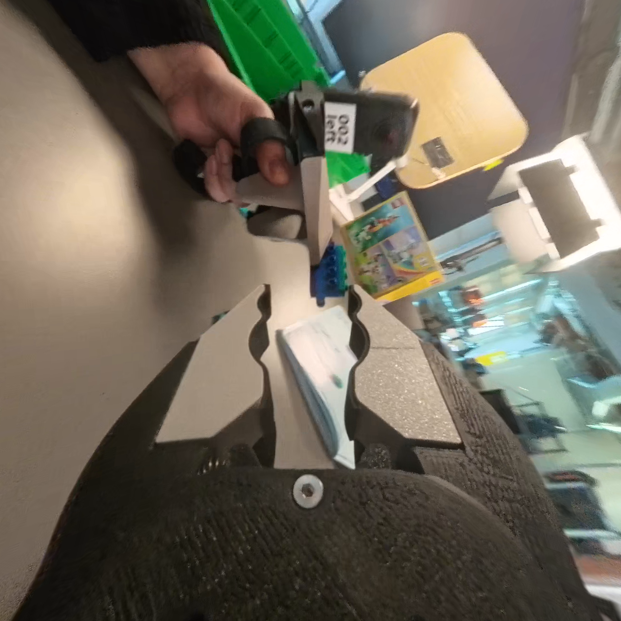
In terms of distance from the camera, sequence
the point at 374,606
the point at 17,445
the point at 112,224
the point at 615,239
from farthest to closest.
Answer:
1. the point at 615,239
2. the point at 112,224
3. the point at 17,445
4. the point at 374,606

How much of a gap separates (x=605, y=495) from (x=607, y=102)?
540.1cm

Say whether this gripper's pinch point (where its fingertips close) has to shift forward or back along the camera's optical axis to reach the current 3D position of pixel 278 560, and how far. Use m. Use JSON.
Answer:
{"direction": "back", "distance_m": 0.111}

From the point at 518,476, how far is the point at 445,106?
0.712 meters

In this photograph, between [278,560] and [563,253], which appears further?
[563,253]

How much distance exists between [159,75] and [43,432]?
0.813ft

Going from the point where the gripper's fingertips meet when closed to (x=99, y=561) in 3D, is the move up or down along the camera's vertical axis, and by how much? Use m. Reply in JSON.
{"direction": "down", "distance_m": 0.054}

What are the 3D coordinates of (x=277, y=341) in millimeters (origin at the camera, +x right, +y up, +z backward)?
(-30, -28, -235)

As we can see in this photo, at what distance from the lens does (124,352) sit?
130 millimetres

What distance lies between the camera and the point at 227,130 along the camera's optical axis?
0.187m

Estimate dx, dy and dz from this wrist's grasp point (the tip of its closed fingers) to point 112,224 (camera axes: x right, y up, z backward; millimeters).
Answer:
(-113, 36, 4)

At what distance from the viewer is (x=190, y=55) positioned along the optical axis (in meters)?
0.191

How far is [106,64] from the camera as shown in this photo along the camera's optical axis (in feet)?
0.627

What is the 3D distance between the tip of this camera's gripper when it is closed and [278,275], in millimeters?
134

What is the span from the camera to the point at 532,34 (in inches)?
46.67

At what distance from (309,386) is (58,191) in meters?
0.211

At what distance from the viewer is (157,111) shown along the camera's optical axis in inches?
8.60

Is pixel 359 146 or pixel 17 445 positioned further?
pixel 359 146

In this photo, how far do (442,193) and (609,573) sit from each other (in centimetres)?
471.8

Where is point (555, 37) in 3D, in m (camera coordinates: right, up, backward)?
(1.129, 1.257, -1.201)

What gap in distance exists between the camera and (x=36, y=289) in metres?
0.111

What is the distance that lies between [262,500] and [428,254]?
0.466 m

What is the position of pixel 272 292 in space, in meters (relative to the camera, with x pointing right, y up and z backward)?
(-0.038, 0.018, -0.260)

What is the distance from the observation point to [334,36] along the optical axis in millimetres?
1127

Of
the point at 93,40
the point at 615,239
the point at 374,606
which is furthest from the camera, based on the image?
the point at 615,239

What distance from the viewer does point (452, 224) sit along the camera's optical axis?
7.101 feet
